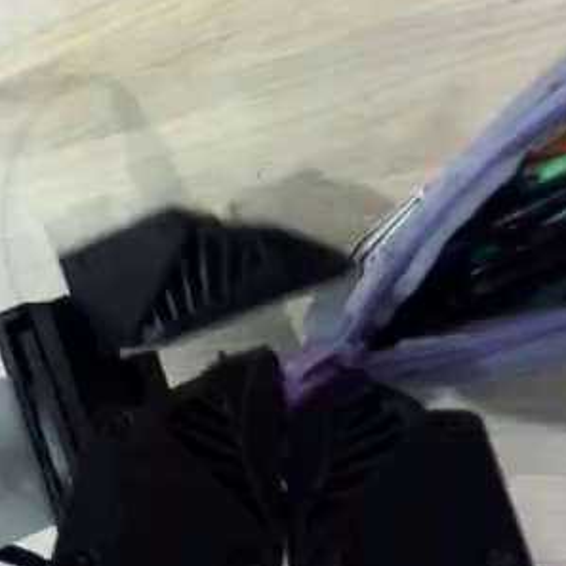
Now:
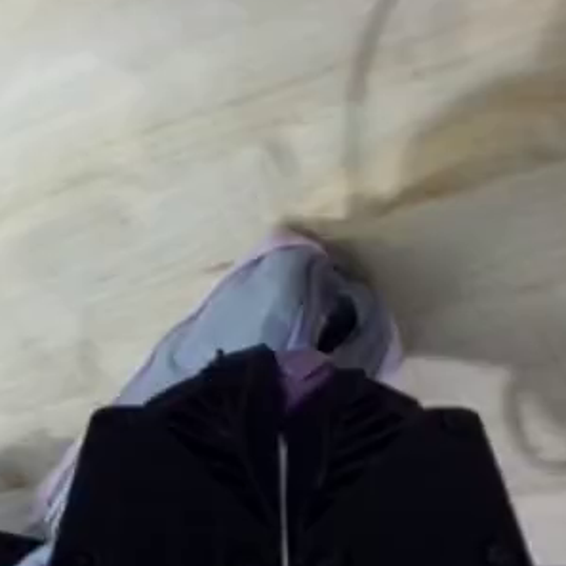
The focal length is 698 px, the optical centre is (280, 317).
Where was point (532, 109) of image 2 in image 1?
out of view
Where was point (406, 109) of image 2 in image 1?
out of view
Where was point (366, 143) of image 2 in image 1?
out of view
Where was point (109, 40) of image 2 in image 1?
out of view
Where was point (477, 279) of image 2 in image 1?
out of view
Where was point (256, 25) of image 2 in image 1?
out of view
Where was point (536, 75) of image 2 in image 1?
out of view
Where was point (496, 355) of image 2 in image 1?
out of view
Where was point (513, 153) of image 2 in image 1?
out of view
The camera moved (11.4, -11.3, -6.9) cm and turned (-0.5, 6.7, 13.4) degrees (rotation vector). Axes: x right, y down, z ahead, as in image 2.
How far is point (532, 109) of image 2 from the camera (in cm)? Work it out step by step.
In image 1: out of view, so can't triangulate
Depth by eye ≈ 25.8 cm
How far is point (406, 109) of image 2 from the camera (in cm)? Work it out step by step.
In image 1: out of view, so can't triangulate
Depth by eye ≈ 27.3 cm
